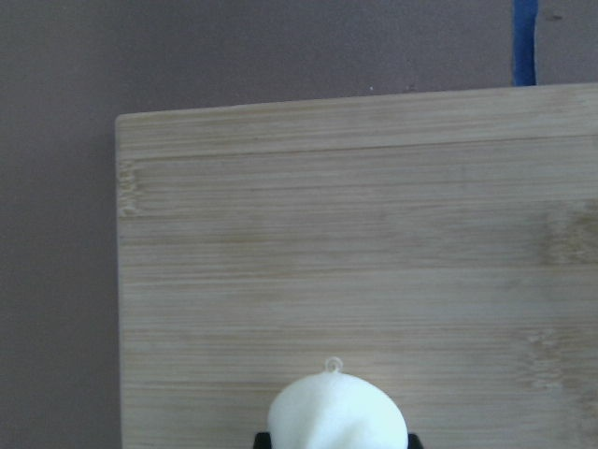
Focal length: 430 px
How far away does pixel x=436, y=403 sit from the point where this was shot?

about 158 mm

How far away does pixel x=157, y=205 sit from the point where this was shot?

about 172 mm

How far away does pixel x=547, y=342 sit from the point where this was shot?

about 153 mm

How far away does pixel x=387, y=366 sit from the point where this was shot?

about 160 mm

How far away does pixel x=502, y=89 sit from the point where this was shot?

about 158 mm

